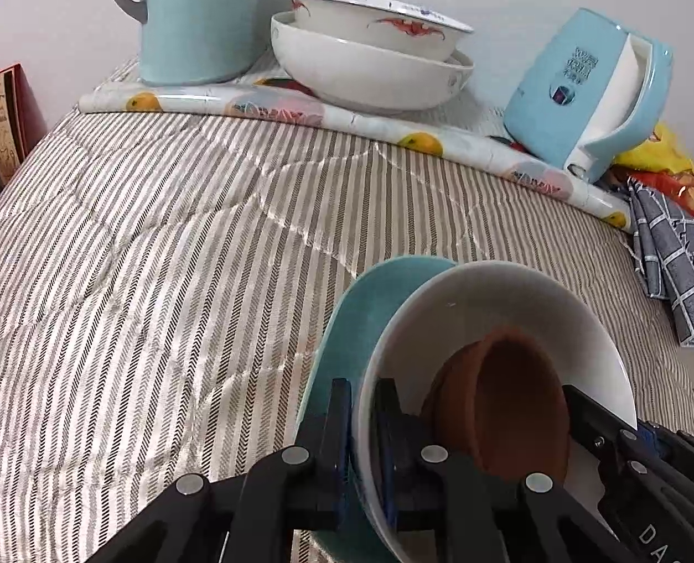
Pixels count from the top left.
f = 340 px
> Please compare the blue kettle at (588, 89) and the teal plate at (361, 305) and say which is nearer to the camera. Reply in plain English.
Looks like the teal plate.
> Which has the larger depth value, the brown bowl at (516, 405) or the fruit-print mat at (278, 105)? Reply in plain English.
The fruit-print mat, by depth.
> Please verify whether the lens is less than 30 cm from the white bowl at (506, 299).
Yep.
